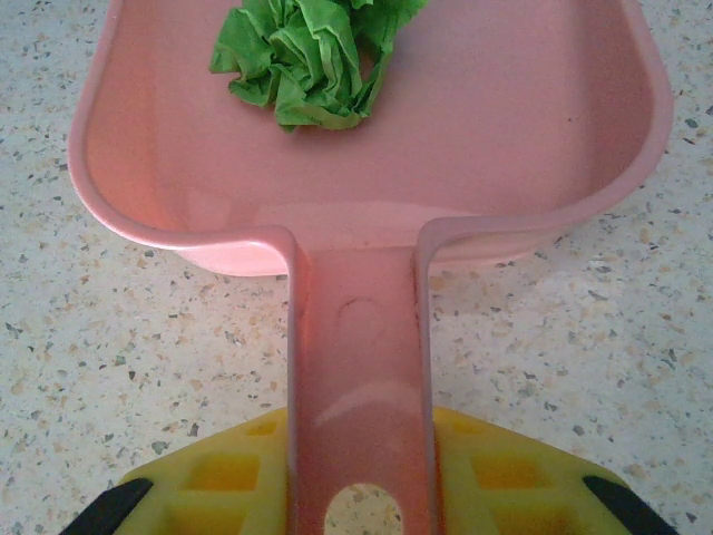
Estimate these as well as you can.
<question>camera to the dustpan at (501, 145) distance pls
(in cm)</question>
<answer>12.6</answer>
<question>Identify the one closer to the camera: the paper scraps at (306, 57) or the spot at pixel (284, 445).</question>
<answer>spot at pixel (284, 445)</answer>
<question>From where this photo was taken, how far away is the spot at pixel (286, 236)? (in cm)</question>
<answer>8.5</answer>
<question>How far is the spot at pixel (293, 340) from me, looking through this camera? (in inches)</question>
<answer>3.3</answer>
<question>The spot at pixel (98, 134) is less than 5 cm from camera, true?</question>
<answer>Nope.</answer>
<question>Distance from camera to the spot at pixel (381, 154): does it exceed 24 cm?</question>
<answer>Nope.</answer>
